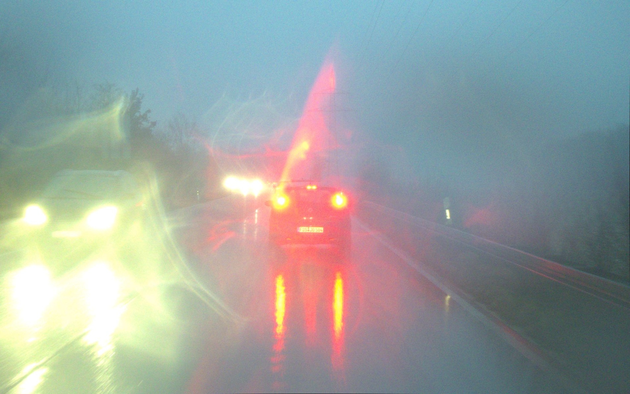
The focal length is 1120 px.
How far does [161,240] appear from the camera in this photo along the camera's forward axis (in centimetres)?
2302

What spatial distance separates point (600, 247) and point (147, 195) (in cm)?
1264

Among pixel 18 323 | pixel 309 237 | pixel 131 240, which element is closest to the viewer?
pixel 18 323

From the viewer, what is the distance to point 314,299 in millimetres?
21553

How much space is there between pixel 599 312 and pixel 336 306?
32.7ft

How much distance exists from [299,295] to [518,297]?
8.21 meters

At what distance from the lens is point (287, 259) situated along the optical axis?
21525mm

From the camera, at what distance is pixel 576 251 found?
1415 centimetres

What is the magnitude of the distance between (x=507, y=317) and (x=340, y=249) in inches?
354

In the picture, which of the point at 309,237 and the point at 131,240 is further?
the point at 131,240

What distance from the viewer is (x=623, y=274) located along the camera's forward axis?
34.6ft

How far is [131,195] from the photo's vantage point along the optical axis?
23.1 m

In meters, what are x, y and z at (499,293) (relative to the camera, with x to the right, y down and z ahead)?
(2.43, 1.30, 14.64)

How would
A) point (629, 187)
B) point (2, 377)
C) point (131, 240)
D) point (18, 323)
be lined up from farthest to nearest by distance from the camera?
point (131, 240)
point (18, 323)
point (629, 187)
point (2, 377)

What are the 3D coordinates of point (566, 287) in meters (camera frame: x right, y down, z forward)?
(3.16, 1.16, 13.99)

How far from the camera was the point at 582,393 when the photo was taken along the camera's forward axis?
8188mm

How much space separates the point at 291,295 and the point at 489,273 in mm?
4611

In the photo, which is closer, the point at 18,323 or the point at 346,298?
the point at 18,323

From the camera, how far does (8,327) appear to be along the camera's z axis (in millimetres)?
11384

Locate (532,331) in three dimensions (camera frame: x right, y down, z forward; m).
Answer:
(2.26, 1.41, 11.55)

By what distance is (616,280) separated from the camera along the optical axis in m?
11.9

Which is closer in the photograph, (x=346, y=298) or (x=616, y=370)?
(x=616, y=370)

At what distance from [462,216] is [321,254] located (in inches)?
118
